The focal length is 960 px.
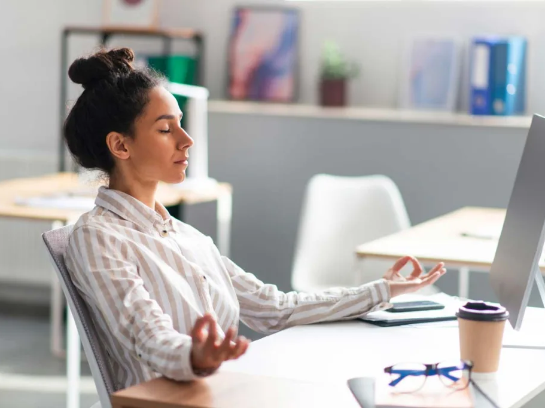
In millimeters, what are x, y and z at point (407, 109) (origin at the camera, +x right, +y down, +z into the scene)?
(608, -429, 4317)

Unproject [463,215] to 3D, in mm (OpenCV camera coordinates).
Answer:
(717, 45, 3597)

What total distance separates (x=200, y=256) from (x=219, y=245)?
2523 millimetres

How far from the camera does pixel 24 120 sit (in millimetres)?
5027

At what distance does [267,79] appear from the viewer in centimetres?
454

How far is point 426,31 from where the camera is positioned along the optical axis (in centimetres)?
431

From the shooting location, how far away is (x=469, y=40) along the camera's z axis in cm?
423

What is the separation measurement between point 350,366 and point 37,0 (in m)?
3.83

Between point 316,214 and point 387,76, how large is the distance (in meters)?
1.01

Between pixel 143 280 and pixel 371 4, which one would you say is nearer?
pixel 143 280

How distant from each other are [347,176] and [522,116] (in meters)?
0.80

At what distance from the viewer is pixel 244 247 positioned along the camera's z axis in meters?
4.55

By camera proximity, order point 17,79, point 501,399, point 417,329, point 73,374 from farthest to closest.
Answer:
point 17,79 > point 73,374 > point 417,329 > point 501,399

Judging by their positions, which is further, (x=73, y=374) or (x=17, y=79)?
(x=17, y=79)

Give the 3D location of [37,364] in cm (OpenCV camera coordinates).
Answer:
(-97, 66, 395)

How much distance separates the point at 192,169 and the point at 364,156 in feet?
2.49

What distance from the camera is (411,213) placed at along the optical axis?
4.16 meters

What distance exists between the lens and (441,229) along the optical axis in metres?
3.29

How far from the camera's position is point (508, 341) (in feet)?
6.02

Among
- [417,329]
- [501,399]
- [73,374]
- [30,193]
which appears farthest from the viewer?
[30,193]

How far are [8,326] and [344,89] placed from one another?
6.35 ft

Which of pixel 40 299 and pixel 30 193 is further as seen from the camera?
pixel 40 299

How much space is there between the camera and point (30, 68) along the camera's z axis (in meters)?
5.00
